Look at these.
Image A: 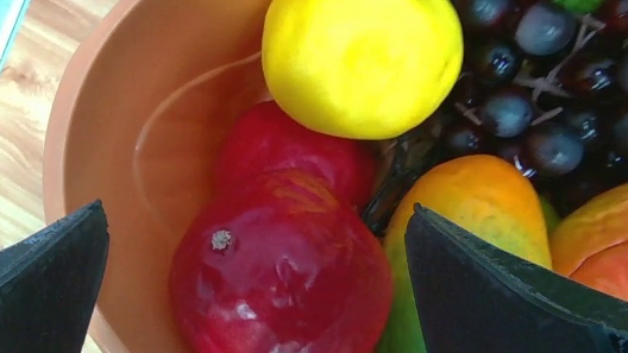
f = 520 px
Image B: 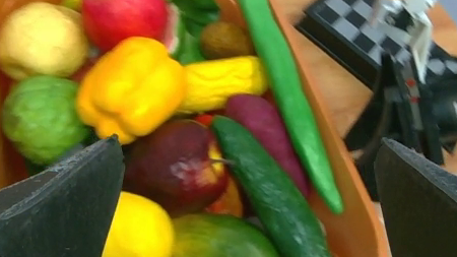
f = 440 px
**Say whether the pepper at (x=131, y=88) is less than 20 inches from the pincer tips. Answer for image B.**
Yes

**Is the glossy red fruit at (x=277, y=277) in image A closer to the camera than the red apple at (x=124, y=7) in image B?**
Yes

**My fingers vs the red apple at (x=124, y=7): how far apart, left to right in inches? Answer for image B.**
Left: 3.8 inches

